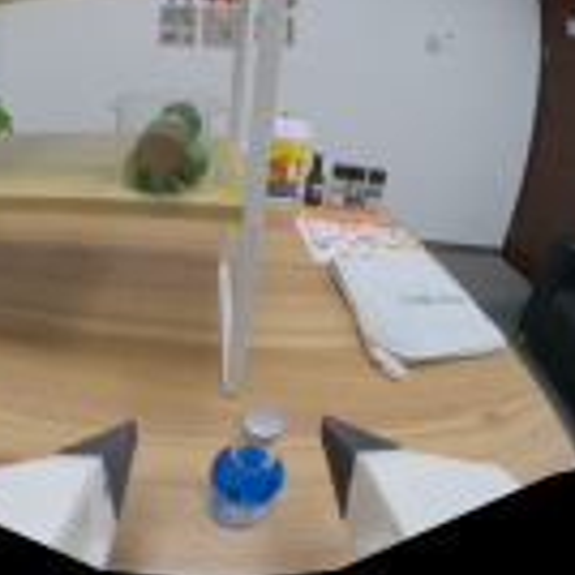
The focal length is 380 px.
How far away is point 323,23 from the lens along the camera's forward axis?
64.29 inches

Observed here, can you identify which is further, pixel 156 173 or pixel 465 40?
pixel 465 40

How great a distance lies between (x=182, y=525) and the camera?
19.0cm

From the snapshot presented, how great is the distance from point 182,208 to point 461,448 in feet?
0.947

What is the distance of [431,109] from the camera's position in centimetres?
200.3

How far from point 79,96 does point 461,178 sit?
243.9 centimetres

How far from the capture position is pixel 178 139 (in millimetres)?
177

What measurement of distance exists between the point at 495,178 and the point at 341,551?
2.791 m

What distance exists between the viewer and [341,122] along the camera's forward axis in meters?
1.963

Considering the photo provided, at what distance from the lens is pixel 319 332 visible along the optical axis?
381 mm

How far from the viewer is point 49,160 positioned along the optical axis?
9.19 inches

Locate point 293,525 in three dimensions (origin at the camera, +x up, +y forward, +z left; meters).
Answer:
(-0.153, 0.205, -0.011)

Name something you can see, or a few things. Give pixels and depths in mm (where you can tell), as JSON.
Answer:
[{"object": "shelf", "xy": [40, 173], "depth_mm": 206}, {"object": "glass jar", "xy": [165, 148]}, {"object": "wooden table", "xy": [126, 328], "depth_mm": 330}, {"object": "small blue bottle", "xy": [246, 478], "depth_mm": 172}, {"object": "white bag", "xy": [414, 302], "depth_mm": 420}]

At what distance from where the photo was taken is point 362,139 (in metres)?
2.041

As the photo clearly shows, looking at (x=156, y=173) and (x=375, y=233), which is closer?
(x=156, y=173)

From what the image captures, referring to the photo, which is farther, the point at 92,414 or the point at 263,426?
the point at 92,414

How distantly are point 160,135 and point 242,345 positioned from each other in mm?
149

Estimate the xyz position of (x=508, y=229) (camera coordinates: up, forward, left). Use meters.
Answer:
(0.398, 2.607, -1.807)
